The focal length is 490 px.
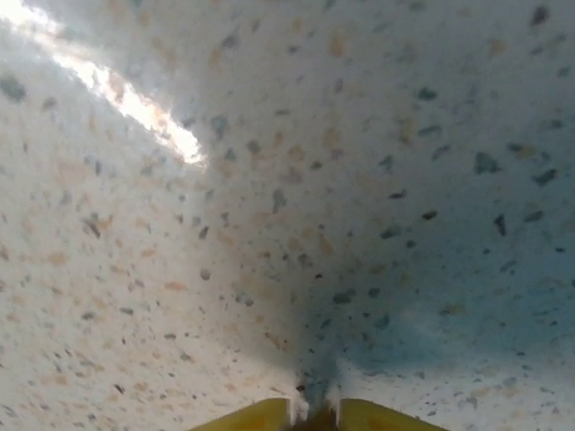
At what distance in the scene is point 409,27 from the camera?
0.064m

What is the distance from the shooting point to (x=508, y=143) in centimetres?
7.1

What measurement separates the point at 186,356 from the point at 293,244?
3.7 cm

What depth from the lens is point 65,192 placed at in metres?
0.081

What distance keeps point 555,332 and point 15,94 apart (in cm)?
10.1

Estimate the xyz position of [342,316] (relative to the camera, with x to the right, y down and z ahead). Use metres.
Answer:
(0.011, 0.019, 0.092)

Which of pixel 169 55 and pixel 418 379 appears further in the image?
pixel 418 379

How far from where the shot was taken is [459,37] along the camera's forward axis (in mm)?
64

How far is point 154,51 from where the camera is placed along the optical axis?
68 mm

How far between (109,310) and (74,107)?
0.134ft

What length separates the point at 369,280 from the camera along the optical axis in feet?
0.284

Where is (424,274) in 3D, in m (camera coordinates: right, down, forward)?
(0.024, 0.010, 0.085)

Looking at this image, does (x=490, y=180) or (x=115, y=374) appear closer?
(x=490, y=180)

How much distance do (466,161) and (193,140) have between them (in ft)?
0.136

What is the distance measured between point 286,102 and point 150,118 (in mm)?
20

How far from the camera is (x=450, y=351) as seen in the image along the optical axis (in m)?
0.095

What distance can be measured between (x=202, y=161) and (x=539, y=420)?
94mm

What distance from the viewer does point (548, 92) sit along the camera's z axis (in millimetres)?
67

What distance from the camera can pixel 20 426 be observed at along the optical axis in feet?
0.386

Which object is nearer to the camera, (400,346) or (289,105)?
(289,105)

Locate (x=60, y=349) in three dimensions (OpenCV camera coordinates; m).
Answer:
(-0.048, 0.028, 0.102)
